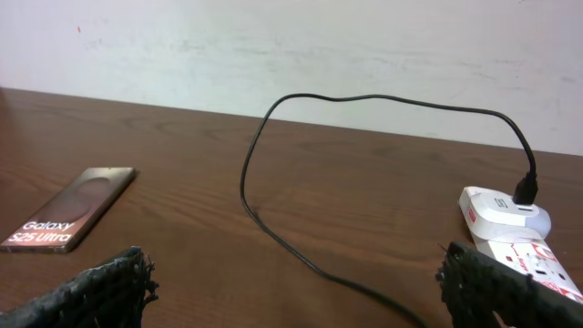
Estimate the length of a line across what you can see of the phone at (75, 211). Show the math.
Real span ≈ 15.3 cm
Edges: (31, 251), (124, 168)
Apparent span = √((124 − 31)² + (251 − 168)²) = 125 px
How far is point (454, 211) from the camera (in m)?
0.37
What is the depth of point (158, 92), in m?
0.67
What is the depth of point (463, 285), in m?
0.08
